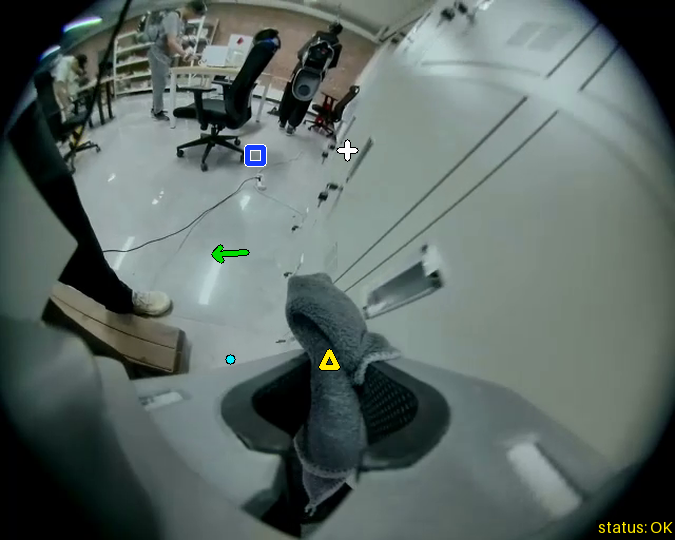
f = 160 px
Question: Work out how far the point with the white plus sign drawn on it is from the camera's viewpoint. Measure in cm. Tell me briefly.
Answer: Estimated at 38.5 centimetres.

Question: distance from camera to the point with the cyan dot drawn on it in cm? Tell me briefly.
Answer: Approximately 56.7 centimetres.

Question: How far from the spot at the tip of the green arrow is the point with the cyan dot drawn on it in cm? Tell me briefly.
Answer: approx 55.3 centimetres

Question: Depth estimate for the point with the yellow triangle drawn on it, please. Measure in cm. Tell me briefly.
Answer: 8.7 centimetres.

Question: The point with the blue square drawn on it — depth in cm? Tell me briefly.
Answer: Its depth is about 130.8 centimetres.

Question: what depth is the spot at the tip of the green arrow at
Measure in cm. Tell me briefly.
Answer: Roughly 75.0 centimetres.

